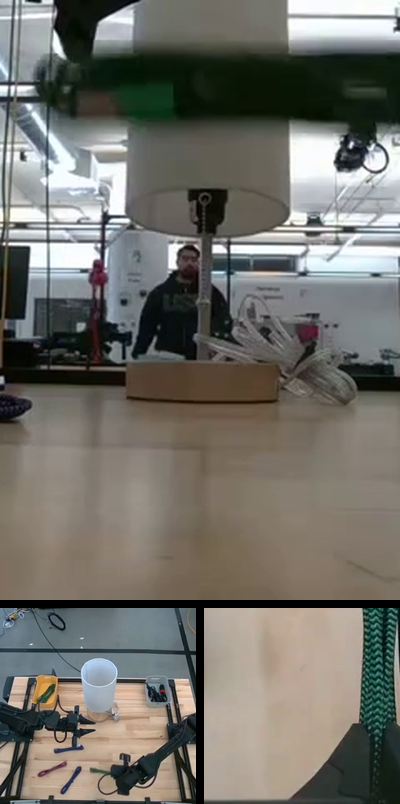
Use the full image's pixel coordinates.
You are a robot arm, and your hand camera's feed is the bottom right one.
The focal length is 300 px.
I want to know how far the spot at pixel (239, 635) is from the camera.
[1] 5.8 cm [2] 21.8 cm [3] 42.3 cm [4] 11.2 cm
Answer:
[2]
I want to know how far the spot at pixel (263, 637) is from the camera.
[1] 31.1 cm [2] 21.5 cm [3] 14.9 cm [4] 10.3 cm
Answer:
[2]
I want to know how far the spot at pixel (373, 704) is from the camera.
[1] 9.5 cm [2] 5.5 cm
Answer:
[1]
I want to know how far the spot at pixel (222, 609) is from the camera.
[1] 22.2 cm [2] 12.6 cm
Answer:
[1]
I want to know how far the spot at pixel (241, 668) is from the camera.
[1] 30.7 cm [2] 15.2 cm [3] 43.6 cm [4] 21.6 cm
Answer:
[4]
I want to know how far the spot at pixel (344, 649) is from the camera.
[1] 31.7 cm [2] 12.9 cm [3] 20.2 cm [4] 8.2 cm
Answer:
[3]
